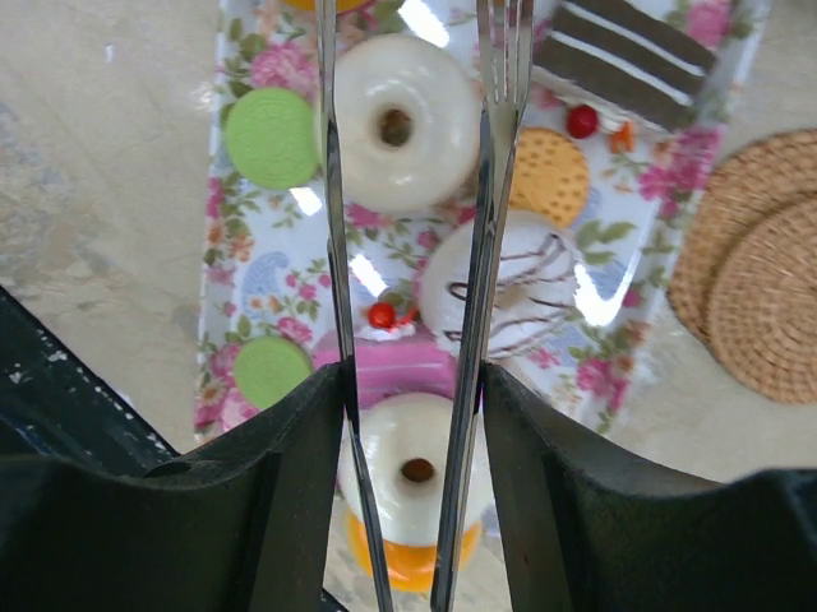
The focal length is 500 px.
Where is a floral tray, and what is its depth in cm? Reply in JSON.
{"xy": [276, 244], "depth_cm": 25.0}
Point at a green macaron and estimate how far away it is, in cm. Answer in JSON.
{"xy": [272, 137], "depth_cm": 22.2}
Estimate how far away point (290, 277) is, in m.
0.254
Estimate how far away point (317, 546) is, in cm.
10.5
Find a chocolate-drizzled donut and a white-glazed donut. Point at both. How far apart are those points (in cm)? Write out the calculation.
Chocolate-drizzled donut: pixel (517, 286), depth: about 21.2 cm
White-glazed donut: pixel (398, 121), depth: about 20.4 cm
Offset across the image: about 8.3 cm
Depth offset = 21.2 - 20.4 = 0.8 cm
Total distance = sqrt(offset across the image^2 + depth offset^2) = sqrt(8.3^2 + 0.8^2) = 8.3 cm
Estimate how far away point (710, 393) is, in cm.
25.4
